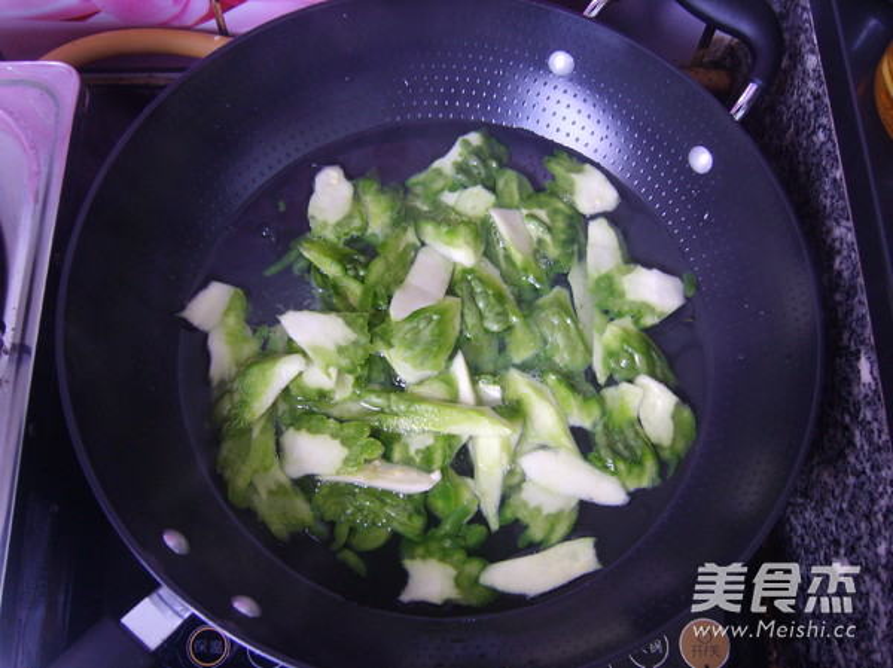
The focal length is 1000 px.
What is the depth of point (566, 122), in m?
0.499
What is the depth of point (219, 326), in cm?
46.6
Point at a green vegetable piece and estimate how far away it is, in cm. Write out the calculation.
Pixel: (432, 415)
Opposite edges: (360, 400), (512, 429)
Size in pixels = √((512 − 360)² + (429 − 400)²) = 155 px
Real size ≈ 6.8 cm
Depth = focal length × real size ÷ size in pixels = 1000 × 6.8 ÷ 155 = 43.9 cm
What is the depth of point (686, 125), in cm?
47.2
